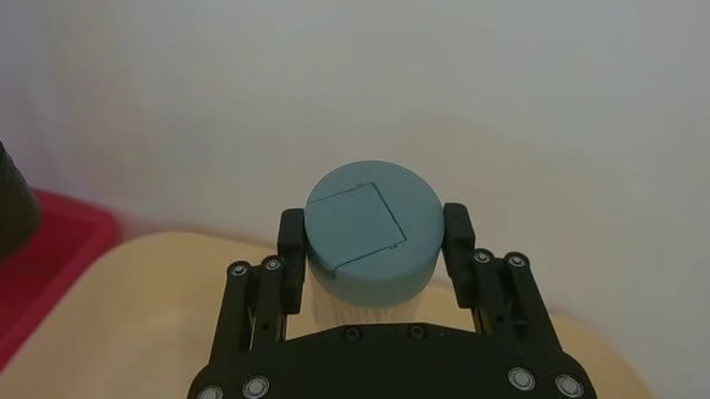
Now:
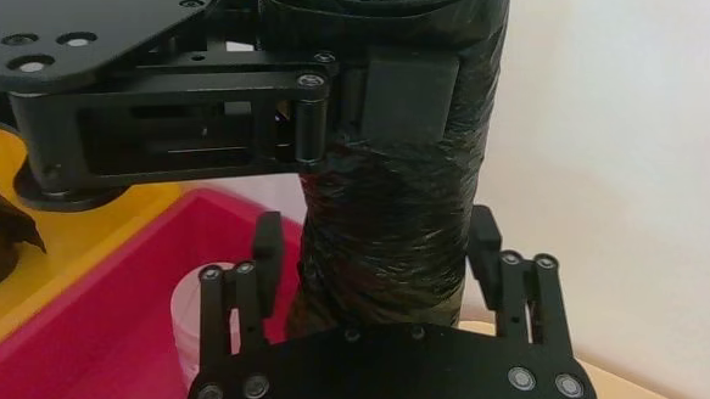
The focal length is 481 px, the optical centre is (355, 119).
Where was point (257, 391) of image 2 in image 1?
on the gripper
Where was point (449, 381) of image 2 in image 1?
on the gripper
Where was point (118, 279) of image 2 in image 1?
out of view
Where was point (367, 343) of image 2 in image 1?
on the gripper
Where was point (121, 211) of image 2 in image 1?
out of view
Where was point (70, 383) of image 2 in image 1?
out of view
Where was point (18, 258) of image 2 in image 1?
out of view
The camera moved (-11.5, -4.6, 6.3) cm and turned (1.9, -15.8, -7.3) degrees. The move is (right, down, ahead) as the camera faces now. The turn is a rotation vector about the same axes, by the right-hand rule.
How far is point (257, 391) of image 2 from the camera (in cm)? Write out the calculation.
In image 1: it moves with the camera, so can't triangulate
Depth by eye ~ 9.6 cm
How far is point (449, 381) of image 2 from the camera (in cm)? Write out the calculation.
In image 1: it moves with the camera, so can't triangulate
Depth by eye ~ 9.8 cm
